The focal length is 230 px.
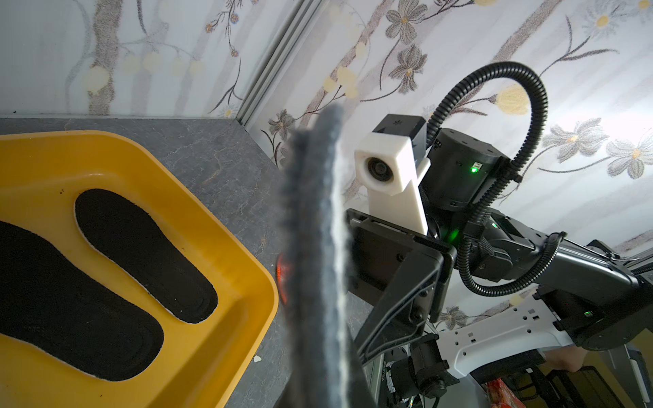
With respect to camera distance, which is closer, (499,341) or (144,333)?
(144,333)

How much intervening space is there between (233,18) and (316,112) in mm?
304

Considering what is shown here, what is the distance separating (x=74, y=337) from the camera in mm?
225

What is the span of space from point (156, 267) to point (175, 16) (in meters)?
0.42

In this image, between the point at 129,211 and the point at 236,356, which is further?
the point at 129,211

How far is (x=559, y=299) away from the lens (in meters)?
0.35

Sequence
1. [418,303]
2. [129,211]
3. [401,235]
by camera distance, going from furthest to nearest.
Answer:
[129,211], [401,235], [418,303]

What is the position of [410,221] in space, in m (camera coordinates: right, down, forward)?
(0.058, 0.014, 0.168)

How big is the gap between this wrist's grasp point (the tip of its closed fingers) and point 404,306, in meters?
0.06

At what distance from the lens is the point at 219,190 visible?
0.51 metres

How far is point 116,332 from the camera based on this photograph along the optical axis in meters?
0.25

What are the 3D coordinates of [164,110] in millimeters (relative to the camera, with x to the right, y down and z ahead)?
(-400, -203, 544)

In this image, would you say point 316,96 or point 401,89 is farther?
point 316,96

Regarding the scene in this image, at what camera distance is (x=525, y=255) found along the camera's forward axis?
219mm

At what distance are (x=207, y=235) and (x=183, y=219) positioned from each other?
46 millimetres

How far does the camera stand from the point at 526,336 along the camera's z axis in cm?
36.0

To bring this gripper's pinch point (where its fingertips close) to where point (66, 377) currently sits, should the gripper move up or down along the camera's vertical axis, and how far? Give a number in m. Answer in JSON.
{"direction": "down", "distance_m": 0.105}

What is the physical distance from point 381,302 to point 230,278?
31.3 cm

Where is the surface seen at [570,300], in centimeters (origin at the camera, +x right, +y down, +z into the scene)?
(34.6, 13.6, 33.0)

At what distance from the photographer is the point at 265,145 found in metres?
0.80

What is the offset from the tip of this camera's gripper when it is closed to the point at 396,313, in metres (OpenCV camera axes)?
(0.038, 0.012, 0.041)

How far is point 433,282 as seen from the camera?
0.14 meters

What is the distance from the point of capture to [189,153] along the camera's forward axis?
0.51 metres

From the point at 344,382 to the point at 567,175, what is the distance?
2.768 ft

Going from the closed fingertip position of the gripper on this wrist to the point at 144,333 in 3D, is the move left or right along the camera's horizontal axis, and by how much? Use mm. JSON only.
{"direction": "left", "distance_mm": 220}

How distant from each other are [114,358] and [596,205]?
1.02m

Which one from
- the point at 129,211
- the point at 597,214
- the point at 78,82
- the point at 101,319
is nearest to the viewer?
the point at 101,319
